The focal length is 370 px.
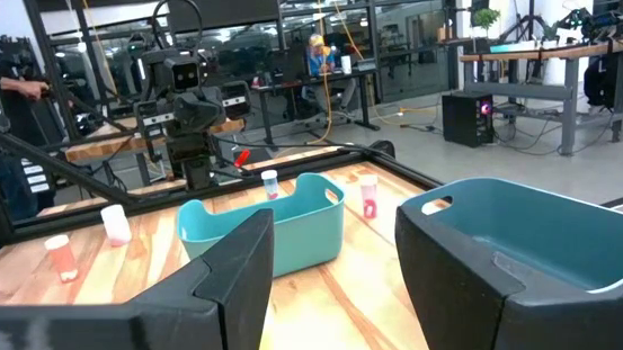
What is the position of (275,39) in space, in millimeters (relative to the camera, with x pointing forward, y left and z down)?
(4290, 430, -1605)

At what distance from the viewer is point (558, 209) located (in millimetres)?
365

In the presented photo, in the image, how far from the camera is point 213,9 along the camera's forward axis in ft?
13.339

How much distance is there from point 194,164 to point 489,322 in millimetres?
710

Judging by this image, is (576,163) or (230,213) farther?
(576,163)

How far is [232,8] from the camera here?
161.98 inches

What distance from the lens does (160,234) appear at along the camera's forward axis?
602 millimetres

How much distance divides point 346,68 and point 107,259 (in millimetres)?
3625

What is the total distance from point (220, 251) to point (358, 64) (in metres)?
4.309

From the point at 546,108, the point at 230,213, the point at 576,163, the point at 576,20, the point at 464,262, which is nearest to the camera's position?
the point at 464,262

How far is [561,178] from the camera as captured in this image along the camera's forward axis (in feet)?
7.831

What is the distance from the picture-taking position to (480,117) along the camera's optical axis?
3189mm

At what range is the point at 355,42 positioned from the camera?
4.549 meters

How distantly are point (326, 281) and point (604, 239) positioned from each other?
0.879 feet

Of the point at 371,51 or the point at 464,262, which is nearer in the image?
the point at 464,262

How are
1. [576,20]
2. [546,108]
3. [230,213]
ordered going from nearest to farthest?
[230,213] < [576,20] < [546,108]

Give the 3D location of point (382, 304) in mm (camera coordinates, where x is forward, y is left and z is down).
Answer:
(361, -69, 126)

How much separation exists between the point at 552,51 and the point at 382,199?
276.8 cm

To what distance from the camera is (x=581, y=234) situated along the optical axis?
1.151 feet

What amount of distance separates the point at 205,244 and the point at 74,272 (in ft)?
0.848

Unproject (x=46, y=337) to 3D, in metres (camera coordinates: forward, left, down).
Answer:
(0.035, 0.026, 0.016)

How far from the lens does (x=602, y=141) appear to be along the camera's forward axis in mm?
2902

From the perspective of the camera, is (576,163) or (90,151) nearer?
(90,151)
